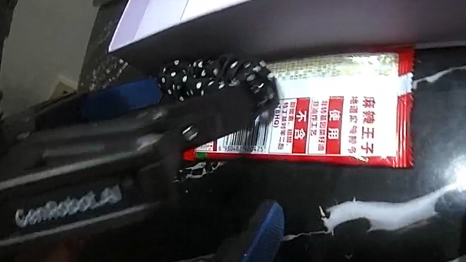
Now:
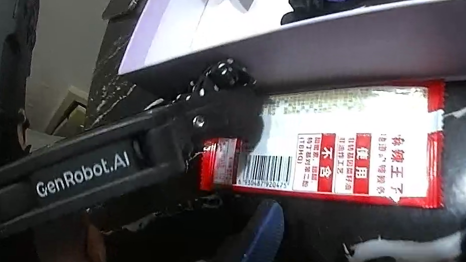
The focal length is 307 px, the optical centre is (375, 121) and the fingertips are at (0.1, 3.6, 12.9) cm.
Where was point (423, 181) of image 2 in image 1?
[393, 141]
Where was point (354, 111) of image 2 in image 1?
[328, 76]
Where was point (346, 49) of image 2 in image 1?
[320, 15]
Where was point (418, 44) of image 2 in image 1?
[388, 9]
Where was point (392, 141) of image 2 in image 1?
[363, 103]
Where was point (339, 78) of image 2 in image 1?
[315, 46]
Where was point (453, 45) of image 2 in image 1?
[422, 10]
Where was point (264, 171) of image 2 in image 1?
[242, 137]
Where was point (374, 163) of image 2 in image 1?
[346, 125]
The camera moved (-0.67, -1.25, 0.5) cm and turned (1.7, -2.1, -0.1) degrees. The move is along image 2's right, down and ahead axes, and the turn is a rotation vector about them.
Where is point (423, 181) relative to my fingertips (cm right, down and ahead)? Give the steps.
In image 1: (393, 141)
Lens distortion: small
Without the rotation = (393, 141) rotated by (-1.7, 2.1, 0.1) degrees = (404, 150)
Parallax in y = 150 − 181 = -31 px
Pixels from centre = 150 − 121 = 29 px
Depth = (focal length × move down − pixels from centre × move ahead) ÷ parallax = (307 × (-1.25) − 29 × 0.5) ÷ (-31) = (-383.75 − 14.5) ÷ (-31) = -398.25 ÷ (-31) = 12.8 cm
Right of the camera = (x − centre x) × depth ÷ focal length = (423 − 375) × 12.8 ÷ 307 = 2.0 cm
Down from the camera = (y − centre y) × depth ÷ focal length = (181 − 121) × 12.8 ÷ 307 = 2.5 cm
From the fingertips = (right, down, depth) − fingertips = (2.0, 2.5, 12.8) − (0.1, 3.6, 12.9) = (1.9, -1.1, -0.1) cm
Would the fingertips close on that exact spot? maybe
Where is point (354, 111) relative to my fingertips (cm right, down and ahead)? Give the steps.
In image 1: (328, 76)
Lens distortion: small
Without the rotation = (328, 76) rotated by (-1.7, 2.1, 0.1) degrees = (340, 85)
Parallax in y = 85 − 111 = -26 px
Pixels from centre = 85 − 121 = -36 px
Depth = (focal length × move down − pixels from centre × move ahead) ÷ parallax = (307 × (-1.25) − (-36) × 0.5) ÷ (-26) = (-383.75 − (-18)) ÷ (-26) = -365.75 ÷ (-26) = 14.1 cm
Right of the camera = (x − centre x) × depth ÷ focal length = (354 − 375) × 14.1 ÷ 307 = -1.0 cm
Down from the camera = (y − centre y) × depth ÷ focal length = (111 − 121) × 14.1 ÷ 307 = -0.5 cm
From the fingertips = (right, down, depth) − fingertips = (-1.0, -0.5, 14.1) − (0.1, 3.6, 12.9) = (-1.1, -4.1, 1.2) cm
Would the fingertips close on that exact spot? no
